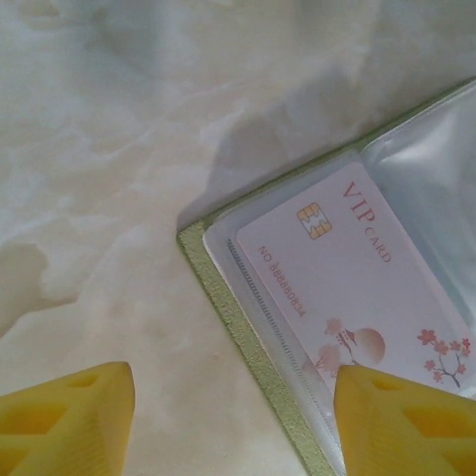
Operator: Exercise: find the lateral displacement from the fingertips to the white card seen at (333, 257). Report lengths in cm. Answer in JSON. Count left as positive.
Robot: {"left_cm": -3.5}
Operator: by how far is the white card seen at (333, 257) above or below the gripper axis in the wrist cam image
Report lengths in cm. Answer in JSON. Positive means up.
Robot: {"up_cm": 0.7}
